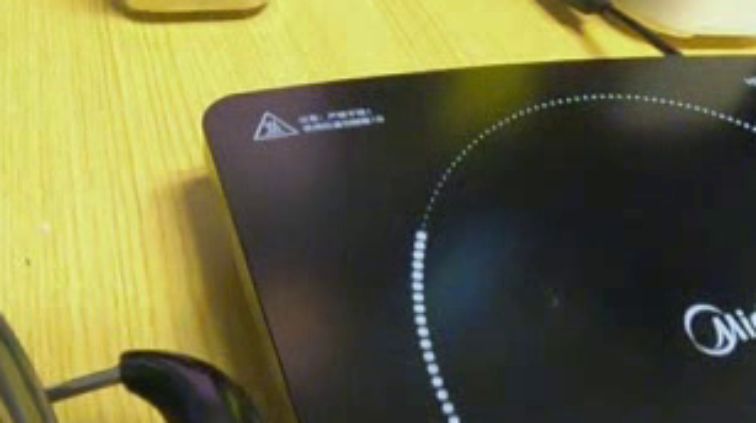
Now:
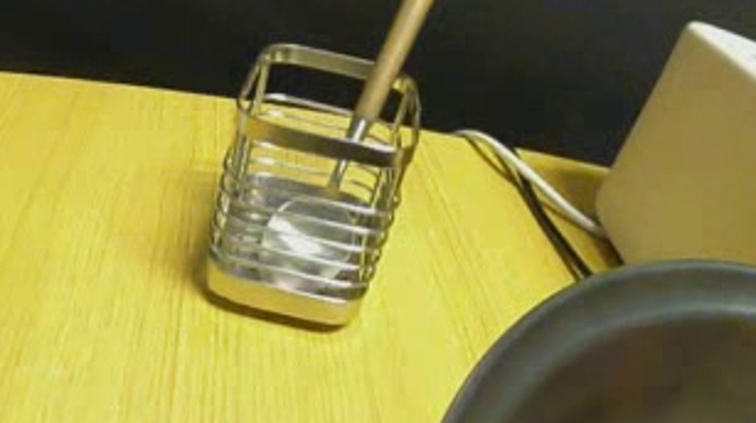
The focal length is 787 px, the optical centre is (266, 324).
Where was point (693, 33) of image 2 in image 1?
out of view
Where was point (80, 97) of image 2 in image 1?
out of view
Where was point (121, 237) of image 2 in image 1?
out of view
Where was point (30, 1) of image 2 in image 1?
out of view
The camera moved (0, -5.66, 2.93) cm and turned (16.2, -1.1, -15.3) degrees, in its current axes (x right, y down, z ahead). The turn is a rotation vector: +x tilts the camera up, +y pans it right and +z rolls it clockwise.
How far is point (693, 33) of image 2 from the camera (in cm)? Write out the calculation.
In image 1: out of view, so can't triangulate
Depth ≈ 38.2 cm
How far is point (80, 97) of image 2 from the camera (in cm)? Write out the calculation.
In image 1: out of view, so can't triangulate
Depth ≈ 50.9 cm
